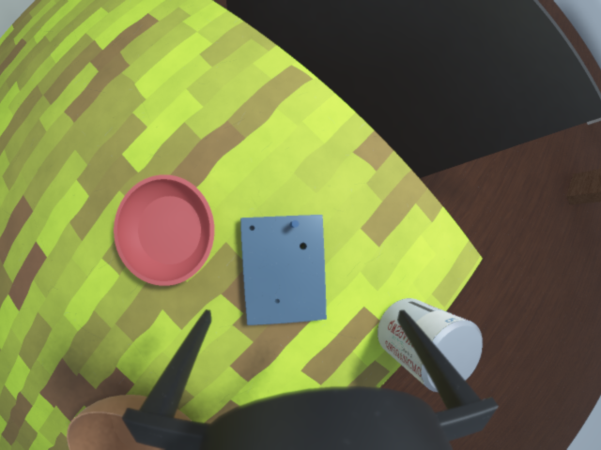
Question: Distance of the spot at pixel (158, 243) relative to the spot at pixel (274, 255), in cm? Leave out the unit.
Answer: 12.8

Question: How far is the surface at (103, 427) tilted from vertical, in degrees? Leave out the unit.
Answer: 31

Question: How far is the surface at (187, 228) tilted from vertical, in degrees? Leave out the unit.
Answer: 90

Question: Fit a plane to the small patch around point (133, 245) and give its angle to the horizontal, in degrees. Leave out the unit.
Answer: 51

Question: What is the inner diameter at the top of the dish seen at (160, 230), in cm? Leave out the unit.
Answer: 10.3

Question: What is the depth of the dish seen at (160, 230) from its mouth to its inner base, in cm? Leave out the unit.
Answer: 2.4

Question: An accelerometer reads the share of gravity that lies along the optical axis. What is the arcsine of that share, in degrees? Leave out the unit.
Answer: 82

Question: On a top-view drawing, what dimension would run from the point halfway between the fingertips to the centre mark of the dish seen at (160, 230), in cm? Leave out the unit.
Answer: 13.4

